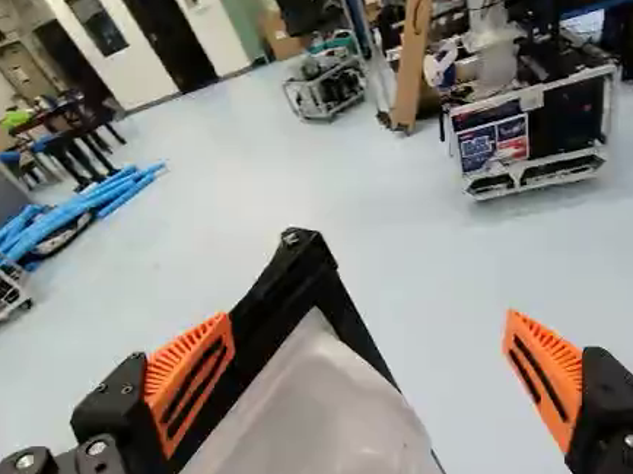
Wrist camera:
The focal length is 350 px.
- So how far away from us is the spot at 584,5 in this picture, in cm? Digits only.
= 159.7
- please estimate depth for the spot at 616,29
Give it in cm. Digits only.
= 174.1
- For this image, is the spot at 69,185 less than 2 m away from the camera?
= nope
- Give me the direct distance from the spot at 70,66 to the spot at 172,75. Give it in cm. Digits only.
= 195.2
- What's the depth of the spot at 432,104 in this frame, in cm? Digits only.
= 225.9
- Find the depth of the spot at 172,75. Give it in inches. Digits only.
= 281.3
